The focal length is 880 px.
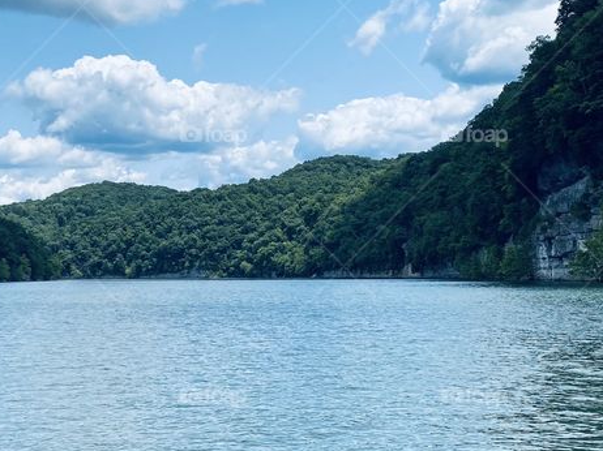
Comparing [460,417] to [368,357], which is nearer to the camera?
[460,417]

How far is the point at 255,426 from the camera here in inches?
1217

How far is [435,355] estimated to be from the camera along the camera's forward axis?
53045 millimetres

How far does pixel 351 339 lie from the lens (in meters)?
65.2

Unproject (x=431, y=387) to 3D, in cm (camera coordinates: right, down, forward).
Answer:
(564, 723, 3994)

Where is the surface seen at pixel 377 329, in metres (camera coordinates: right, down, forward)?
(6.18, 8.69, 74.41)

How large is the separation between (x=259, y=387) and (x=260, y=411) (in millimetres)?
6591

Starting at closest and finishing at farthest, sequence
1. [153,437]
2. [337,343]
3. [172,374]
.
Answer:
[153,437] < [172,374] < [337,343]

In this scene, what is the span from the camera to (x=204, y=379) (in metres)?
43.7

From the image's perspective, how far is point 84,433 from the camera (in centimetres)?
2933

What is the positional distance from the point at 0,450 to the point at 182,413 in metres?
8.23

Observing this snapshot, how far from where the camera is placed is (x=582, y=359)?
4915cm

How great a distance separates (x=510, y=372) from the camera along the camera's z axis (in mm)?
44784

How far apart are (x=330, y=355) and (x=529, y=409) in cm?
2151

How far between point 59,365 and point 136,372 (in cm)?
591

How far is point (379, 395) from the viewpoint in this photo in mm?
38012

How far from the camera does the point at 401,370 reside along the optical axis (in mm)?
46132

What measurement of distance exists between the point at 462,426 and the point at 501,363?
1835cm

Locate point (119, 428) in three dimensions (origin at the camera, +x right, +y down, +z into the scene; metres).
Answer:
(-6.43, 7.20, 30.41)

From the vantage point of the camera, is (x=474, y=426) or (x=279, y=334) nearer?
(x=474, y=426)

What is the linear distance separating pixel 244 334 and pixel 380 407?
39.4 meters

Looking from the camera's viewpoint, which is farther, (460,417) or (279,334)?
(279,334)

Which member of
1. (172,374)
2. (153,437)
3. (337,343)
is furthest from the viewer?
(337,343)
